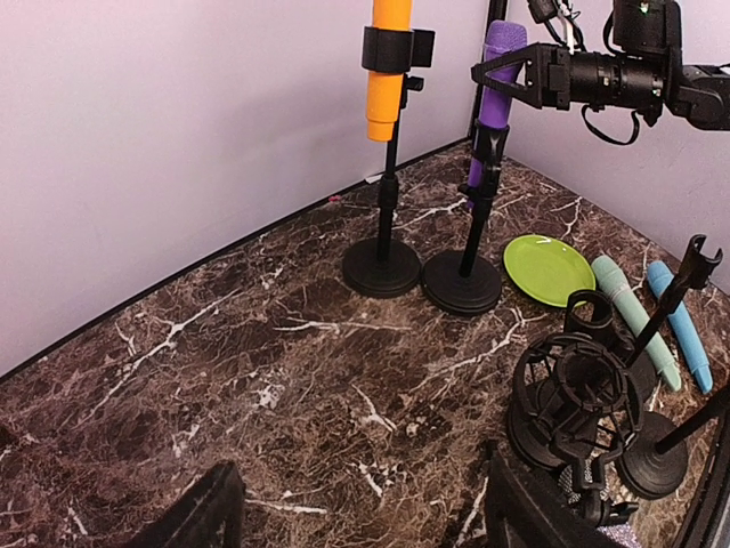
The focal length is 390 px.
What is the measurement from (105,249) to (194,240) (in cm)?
13.9

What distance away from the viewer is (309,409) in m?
0.401

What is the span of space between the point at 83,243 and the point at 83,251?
0.012 m

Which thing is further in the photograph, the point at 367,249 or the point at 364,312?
the point at 367,249

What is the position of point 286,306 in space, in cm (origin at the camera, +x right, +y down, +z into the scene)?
(-8.8, 4.0, 50.2)

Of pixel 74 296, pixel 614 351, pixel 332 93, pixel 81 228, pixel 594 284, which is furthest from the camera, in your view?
pixel 332 93

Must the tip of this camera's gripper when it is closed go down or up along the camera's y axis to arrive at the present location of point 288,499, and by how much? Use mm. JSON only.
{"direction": "down", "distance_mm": 160}

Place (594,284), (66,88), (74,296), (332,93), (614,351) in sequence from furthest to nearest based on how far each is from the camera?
1. (332,93)
2. (594,284)
3. (74,296)
4. (66,88)
5. (614,351)

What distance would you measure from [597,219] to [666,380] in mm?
363

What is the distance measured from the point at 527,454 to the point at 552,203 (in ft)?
1.669

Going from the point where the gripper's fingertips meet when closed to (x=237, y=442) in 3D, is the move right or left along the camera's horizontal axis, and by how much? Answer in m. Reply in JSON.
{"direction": "left", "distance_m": 0.125}

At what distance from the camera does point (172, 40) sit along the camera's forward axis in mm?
367

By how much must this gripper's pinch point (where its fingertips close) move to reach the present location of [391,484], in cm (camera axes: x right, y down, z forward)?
(3.3, 14.9, 25.1)

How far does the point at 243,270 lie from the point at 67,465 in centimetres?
35.7

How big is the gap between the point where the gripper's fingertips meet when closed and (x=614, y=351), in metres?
0.260

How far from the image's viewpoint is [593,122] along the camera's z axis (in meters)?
0.673

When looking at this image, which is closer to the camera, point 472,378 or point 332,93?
point 472,378

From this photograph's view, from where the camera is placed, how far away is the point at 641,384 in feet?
1.277

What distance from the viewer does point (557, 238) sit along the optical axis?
609 mm

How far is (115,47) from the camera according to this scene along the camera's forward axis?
0.326m

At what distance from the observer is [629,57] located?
28.3 cm

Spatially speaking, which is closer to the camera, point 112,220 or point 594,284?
point 112,220

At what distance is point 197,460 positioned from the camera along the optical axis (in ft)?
1.156

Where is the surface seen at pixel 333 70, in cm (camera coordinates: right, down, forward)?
(-3.3, -31.6, 54.6)

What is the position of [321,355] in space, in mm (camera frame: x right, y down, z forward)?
(-40, 93, 450)

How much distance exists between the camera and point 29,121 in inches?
11.82

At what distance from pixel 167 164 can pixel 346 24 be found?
1.093 feet
